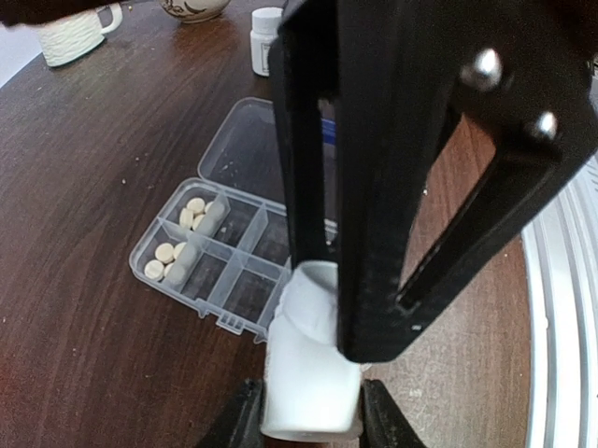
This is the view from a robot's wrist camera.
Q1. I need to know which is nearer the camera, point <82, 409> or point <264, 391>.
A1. Point <264, 391>, by the look of it.

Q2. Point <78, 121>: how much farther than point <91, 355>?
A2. Depth difference is 4.0 inches.

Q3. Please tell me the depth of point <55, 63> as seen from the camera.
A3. The camera is 11.8 inches from point <55, 63>.

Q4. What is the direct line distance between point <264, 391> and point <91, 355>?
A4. About 4.4 inches apart.

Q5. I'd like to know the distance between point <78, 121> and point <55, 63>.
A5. About 8.1 inches.

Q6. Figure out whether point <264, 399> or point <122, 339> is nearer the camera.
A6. Point <264, 399>.

